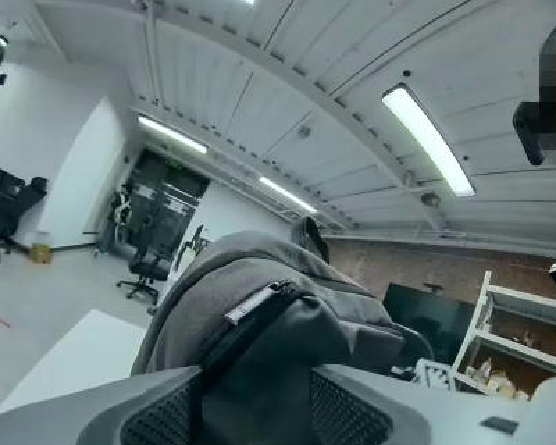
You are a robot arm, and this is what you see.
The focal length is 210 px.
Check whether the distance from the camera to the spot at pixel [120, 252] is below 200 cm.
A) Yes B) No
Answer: B)
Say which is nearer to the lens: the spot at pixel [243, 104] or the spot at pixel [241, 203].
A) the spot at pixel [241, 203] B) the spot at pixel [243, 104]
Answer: B)
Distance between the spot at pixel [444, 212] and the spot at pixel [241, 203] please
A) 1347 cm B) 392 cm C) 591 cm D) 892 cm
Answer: B)
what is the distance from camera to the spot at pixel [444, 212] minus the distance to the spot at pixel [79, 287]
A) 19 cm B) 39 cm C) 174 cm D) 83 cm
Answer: D)
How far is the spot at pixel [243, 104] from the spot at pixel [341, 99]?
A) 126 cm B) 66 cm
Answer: A)
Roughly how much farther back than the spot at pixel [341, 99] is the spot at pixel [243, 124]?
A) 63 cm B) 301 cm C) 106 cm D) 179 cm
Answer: C)
